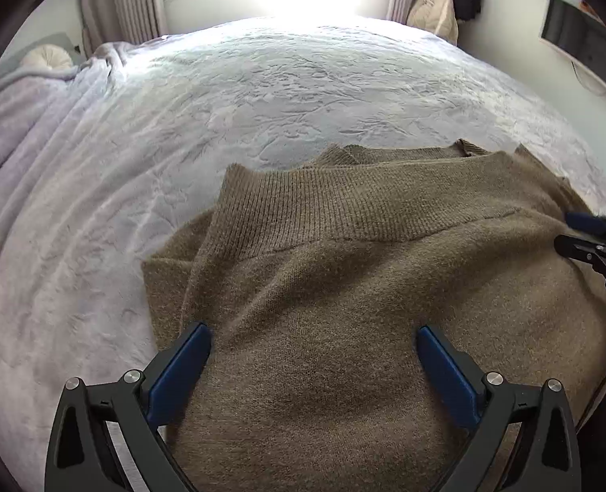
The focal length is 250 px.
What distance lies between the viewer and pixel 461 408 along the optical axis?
5.7 cm

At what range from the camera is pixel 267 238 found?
5.34 inches

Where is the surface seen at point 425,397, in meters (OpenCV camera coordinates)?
(0.057, 0.070, 0.089)

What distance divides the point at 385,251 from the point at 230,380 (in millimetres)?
103

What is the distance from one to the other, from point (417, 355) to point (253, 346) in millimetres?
79

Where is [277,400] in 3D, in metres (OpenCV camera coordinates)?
(-0.012, 0.070, 0.097)

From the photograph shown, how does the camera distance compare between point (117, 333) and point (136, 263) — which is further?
point (136, 263)

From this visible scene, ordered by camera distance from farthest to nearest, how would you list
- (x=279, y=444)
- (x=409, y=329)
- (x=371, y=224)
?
(x=371, y=224) > (x=409, y=329) > (x=279, y=444)

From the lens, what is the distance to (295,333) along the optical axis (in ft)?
0.37

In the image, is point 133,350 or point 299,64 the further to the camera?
point 299,64

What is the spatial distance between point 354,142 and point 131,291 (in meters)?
0.22

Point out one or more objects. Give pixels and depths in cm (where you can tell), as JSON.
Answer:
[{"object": "brown knitted sweater", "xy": [349, 300]}, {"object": "pale lilac bedspread", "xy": [249, 112], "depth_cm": 25.3}]

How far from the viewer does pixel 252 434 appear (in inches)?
3.42

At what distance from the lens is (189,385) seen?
0.277ft

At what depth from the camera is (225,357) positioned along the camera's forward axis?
0.362 ft

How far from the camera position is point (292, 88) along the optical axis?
0.945 ft

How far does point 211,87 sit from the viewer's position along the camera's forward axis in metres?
0.31

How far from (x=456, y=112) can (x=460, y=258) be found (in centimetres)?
29.4
